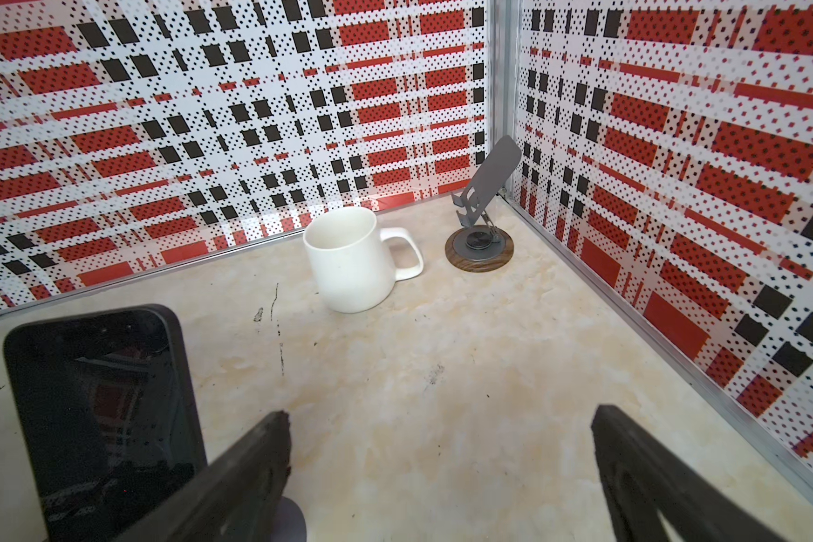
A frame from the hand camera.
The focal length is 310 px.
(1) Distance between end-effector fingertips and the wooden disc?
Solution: 0.311 m.
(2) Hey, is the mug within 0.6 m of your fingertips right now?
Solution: Yes.
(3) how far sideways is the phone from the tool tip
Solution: 0.152 m to the left.
